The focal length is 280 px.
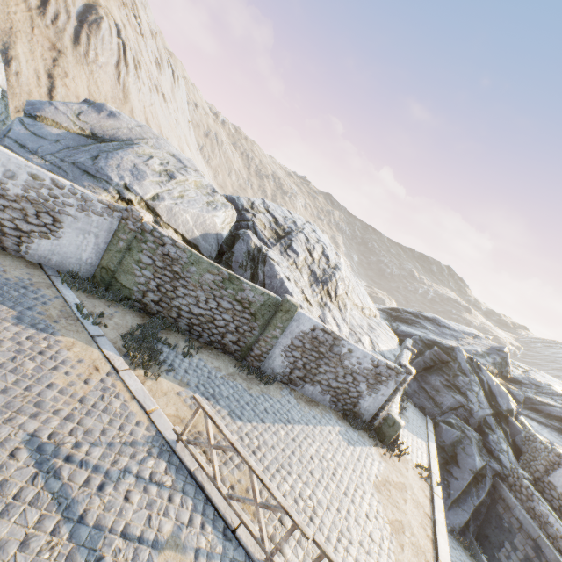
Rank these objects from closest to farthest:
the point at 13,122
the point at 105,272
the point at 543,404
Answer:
1. the point at 105,272
2. the point at 13,122
3. the point at 543,404

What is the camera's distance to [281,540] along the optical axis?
17.1 ft

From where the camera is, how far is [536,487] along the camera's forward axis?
14.9 metres

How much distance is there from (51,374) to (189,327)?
473 centimetres

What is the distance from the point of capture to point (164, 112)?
4138 cm

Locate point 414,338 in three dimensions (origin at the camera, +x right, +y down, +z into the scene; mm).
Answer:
(10946, 4701, 22969)

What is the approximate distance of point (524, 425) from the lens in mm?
18406

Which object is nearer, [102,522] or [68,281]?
[102,522]

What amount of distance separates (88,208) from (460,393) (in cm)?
2202

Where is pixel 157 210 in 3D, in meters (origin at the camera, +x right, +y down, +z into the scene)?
(-4.94, -2.83, 11.25)

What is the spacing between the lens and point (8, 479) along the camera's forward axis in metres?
4.37

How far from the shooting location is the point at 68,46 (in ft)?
84.4

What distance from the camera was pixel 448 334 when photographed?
26000 mm

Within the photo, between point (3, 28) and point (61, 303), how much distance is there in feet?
90.8

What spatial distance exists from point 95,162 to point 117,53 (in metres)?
29.7

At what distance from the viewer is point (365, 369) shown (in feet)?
38.3

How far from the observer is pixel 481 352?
23531mm

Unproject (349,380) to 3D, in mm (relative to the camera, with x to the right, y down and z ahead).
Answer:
(2886, 4173, 11766)

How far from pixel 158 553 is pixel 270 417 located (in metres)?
4.90

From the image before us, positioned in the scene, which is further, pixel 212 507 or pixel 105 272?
pixel 105 272

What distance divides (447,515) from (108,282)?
20022mm

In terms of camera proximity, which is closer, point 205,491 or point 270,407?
point 205,491

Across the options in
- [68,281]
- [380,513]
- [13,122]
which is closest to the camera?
[380,513]
